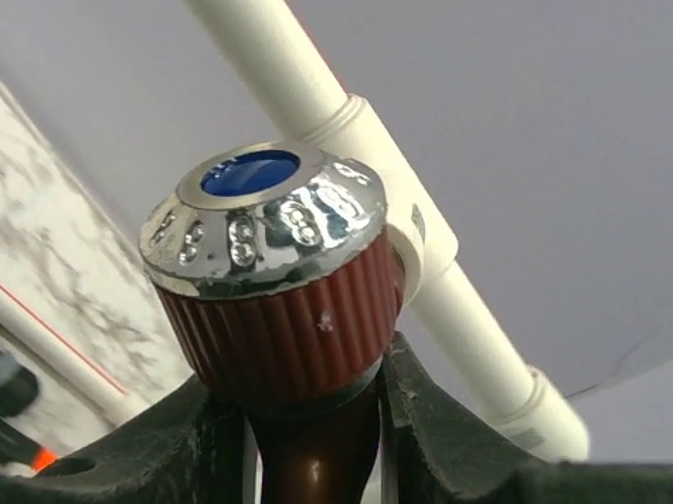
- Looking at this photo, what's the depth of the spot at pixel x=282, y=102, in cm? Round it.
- Maybe 19 cm.
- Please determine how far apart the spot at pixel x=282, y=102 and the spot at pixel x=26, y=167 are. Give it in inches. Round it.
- roughly 20 in
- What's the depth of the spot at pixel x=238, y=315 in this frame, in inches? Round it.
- I'd say 3 in.
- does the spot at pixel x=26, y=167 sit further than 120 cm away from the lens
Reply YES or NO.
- NO
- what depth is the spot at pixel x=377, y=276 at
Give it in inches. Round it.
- The camera is 4 in from the spot at pixel x=377, y=276.
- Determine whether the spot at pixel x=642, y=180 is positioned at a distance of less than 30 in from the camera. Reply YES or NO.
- YES
